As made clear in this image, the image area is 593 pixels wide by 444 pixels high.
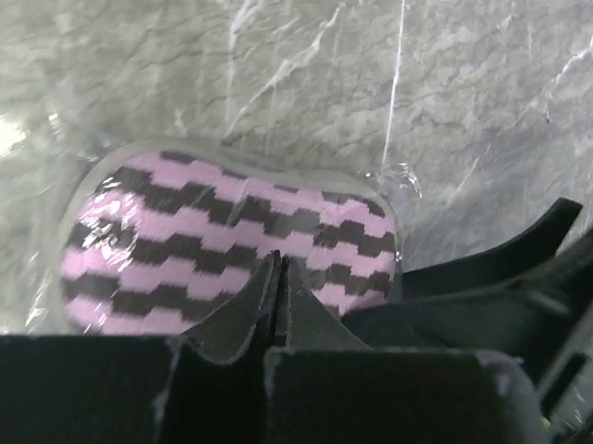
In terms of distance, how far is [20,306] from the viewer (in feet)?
0.633

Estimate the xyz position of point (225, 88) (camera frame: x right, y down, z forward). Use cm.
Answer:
(-3.7, -6.9, 22.1)

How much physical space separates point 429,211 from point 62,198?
0.221 m

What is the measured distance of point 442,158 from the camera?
0.293 meters

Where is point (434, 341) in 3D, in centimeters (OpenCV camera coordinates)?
(5.8, 5.0, 18.1)

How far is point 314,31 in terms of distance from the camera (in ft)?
0.785

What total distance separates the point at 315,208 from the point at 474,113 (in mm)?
177

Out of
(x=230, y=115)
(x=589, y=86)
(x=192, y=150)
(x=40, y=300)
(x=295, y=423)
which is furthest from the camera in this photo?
(x=589, y=86)

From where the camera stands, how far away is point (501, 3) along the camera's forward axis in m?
0.300

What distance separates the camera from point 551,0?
1.061 feet

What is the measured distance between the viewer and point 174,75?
20.9cm

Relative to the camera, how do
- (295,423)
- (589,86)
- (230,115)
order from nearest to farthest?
(295,423) < (230,115) < (589,86)

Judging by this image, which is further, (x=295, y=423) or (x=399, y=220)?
(x=399, y=220)

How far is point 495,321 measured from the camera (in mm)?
168

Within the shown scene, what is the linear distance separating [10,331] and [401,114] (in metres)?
0.242

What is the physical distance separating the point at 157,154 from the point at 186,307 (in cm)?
6.0

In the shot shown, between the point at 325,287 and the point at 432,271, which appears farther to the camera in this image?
the point at 432,271

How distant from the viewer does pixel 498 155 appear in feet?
1.040

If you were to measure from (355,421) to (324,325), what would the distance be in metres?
0.057

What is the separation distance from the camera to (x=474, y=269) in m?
0.244

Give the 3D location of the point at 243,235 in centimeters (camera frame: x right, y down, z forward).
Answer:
(-2.2, 0.5, 17.6)

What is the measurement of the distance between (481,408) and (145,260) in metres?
0.146

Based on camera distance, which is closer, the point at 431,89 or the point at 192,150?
the point at 192,150
